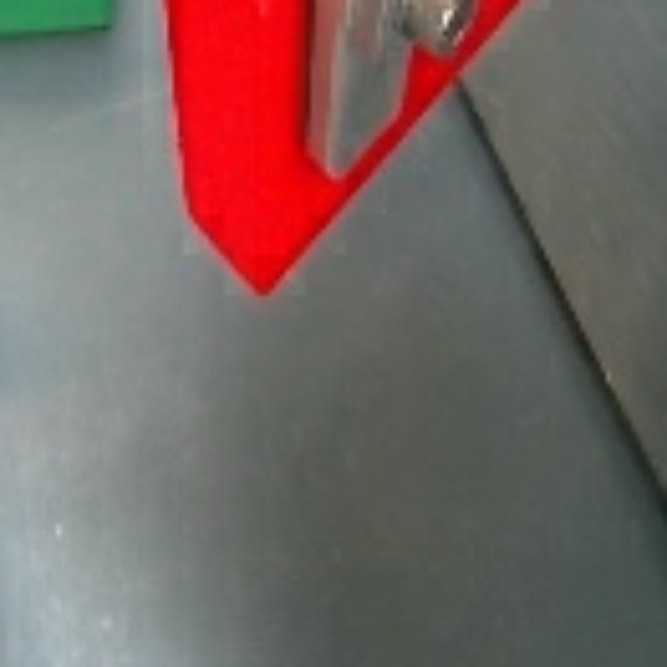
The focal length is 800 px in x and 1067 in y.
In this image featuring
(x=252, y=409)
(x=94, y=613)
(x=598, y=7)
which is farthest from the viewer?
(x=598, y=7)

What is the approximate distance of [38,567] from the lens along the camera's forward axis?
0.774 feet

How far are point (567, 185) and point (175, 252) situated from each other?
140 mm

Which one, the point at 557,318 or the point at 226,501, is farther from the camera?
the point at 557,318

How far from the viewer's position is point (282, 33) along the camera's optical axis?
12.1 cm

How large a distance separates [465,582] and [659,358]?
0.270ft

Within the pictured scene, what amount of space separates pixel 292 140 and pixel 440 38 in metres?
0.035

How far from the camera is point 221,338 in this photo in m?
0.271

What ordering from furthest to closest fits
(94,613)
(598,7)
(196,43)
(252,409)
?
(598,7) > (252,409) > (94,613) > (196,43)

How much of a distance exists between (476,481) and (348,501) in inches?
1.65

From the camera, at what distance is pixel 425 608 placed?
24.9 cm

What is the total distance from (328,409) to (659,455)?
104 millimetres

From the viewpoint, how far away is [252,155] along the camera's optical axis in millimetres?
136

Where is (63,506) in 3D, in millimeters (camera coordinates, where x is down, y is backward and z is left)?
(40, -244, 83)

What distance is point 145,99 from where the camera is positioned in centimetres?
30.3

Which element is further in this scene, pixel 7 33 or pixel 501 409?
pixel 7 33

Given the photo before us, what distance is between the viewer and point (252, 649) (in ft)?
0.779

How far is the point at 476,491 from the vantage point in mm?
264

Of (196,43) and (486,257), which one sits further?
(486,257)

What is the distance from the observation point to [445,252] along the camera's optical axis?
29.6cm

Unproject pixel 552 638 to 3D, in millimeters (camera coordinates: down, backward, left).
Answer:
(67, -251, -64)

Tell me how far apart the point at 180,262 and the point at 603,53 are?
6.24 inches

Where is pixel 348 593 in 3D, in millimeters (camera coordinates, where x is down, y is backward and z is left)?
(58, -247, -4)
